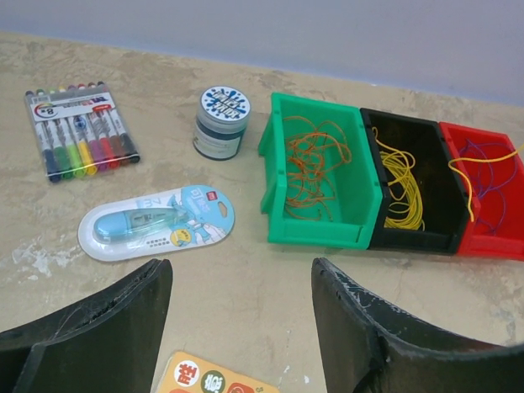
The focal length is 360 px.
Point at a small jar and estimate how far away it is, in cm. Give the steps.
Location: (223, 111)
Endpoints: (212, 159), (229, 88)
Span in the image = sqrt((229 - 212)**2 + (159 - 88)**2) = 73 px
Physical span ~ 9.0 cm
Distance = focal length * physical span / span in the image = 360 * 9.0 / 73 = 44.4 cm
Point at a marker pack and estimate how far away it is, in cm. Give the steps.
Location: (87, 145)
Endpoints: (37, 140), (119, 116)
Span in the image = sqrt((119 - 37)**2 + (140 - 116)**2) = 85 px
Physical span ~ 9.7 cm
Distance = focal length * physical span / span in the image = 360 * 9.7 / 85 = 41.1 cm
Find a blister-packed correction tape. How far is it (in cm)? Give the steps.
Location: (178, 219)
Endpoints: (79, 239), (233, 208)
Span in the image = sqrt((233 - 79)**2 + (239 - 208)**2) = 157 px
Physical span ~ 16.8 cm
Distance = focal length * physical span / span in the image = 360 * 16.8 / 157 = 38.5 cm
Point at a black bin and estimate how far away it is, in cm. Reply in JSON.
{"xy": [409, 134], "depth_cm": 50.7}
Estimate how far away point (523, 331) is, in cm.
44.3
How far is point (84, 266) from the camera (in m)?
0.36
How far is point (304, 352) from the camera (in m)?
0.37
